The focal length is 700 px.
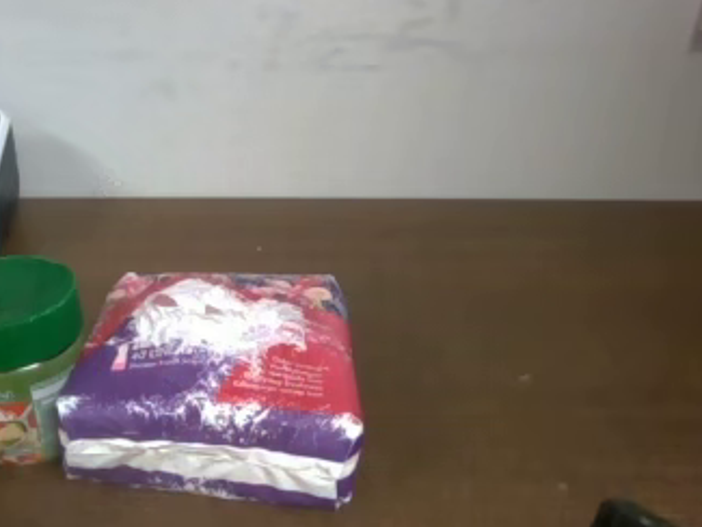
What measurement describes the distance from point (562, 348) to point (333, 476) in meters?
0.204

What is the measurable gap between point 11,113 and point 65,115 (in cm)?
4.8

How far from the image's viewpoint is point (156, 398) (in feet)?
0.952

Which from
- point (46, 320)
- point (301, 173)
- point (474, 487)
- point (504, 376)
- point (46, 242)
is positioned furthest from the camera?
point (301, 173)

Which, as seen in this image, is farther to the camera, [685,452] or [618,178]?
[618,178]

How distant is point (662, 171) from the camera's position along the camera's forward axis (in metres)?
0.664

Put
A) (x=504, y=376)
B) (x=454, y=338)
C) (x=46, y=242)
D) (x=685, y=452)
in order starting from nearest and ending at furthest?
(x=685, y=452) → (x=504, y=376) → (x=454, y=338) → (x=46, y=242)

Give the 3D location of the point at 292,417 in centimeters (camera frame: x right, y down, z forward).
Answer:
(-2.5, 6.4, 29.2)

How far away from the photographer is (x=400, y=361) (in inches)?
16.71

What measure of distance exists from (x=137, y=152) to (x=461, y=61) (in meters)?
0.282

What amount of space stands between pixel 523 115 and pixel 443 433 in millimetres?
341

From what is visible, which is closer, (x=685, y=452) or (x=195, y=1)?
(x=685, y=452)

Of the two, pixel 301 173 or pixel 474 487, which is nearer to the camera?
pixel 474 487

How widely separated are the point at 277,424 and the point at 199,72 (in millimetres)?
373

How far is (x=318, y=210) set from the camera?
61.0cm

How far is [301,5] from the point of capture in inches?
22.00

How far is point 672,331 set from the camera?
0.479 metres

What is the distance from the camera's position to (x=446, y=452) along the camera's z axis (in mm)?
360

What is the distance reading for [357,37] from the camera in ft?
1.888

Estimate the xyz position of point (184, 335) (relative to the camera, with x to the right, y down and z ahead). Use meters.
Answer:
(-0.076, 0.033, 0.311)

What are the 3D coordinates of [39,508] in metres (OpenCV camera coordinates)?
(-0.141, 0.112, 0.297)

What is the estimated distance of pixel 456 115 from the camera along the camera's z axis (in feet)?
2.027

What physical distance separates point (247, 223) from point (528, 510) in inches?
13.04
